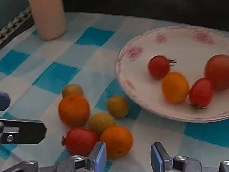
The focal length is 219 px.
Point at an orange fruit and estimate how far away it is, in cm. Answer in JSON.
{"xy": [175, 83], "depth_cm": 23.5}
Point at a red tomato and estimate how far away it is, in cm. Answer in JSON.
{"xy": [81, 141], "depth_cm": 20.6}
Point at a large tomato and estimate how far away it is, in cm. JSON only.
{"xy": [221, 68], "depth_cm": 23.5}
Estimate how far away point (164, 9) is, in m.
0.37
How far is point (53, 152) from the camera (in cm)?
22.3
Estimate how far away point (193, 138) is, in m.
0.22
